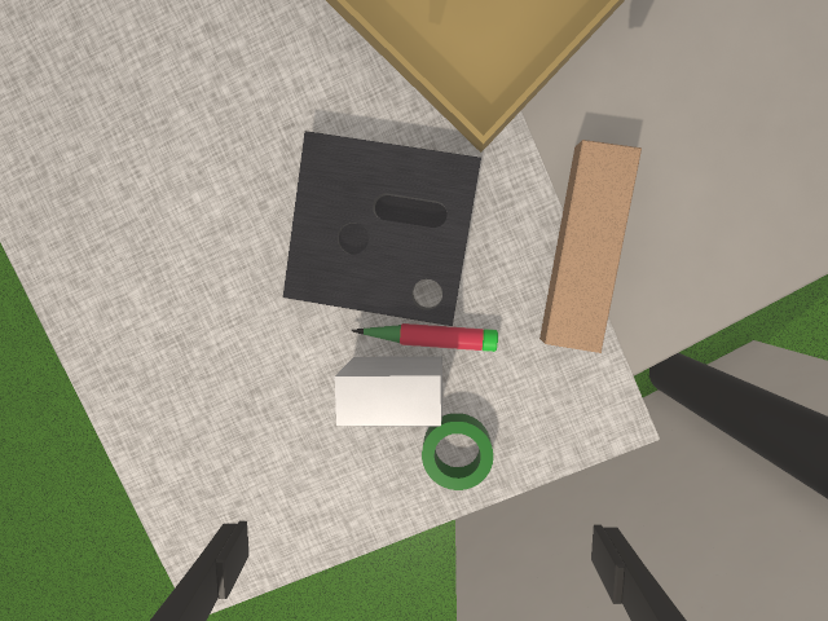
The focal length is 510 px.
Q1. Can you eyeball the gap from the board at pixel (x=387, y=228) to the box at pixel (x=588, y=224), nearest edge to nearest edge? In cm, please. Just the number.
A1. 6.1

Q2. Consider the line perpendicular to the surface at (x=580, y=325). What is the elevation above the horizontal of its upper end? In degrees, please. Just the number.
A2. 90

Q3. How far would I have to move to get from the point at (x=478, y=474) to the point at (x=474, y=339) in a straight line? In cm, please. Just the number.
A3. 9.3

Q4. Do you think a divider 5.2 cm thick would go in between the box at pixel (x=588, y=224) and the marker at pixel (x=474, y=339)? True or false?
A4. false

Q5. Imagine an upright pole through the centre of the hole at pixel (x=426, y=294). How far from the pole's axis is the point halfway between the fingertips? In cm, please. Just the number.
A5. 5.6

